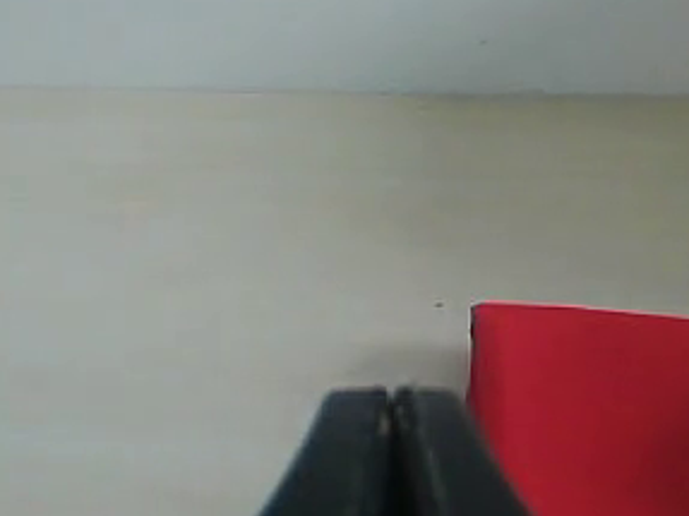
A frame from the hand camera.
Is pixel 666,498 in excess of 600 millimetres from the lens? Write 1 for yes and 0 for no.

0

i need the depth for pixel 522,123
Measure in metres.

About 0.666 metres.

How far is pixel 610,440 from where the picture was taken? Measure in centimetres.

About 41.8 centimetres.

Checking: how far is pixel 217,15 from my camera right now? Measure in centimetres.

About 69.0 centimetres.

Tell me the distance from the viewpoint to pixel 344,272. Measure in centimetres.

About 53.4 centimetres.

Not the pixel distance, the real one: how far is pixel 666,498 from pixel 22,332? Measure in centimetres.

About 26.9 centimetres.

